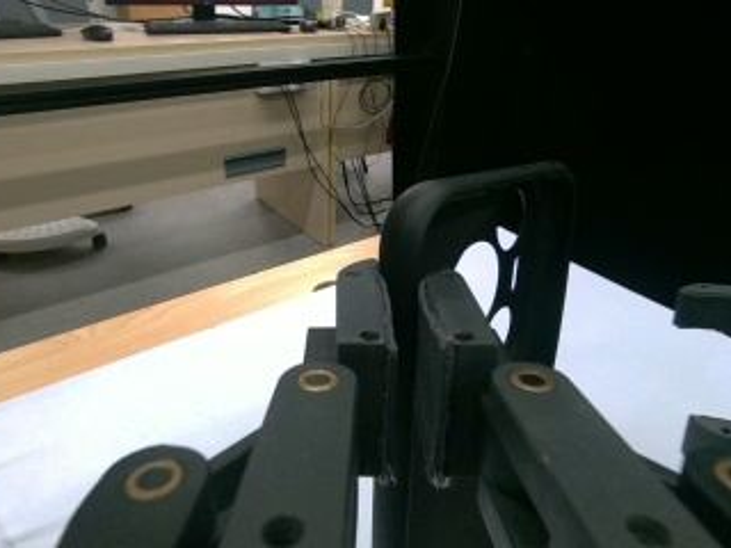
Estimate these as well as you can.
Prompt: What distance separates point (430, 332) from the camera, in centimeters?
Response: Somewhere near 8.5 cm.

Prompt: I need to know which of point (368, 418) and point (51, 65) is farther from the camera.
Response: point (51, 65)

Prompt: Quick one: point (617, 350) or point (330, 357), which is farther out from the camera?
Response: Point (617, 350) is more distant.

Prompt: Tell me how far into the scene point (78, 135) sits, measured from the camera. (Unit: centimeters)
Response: I'd estimate 123.0 cm.

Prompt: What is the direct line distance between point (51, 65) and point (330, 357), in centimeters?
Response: Just about 130.6 cm.

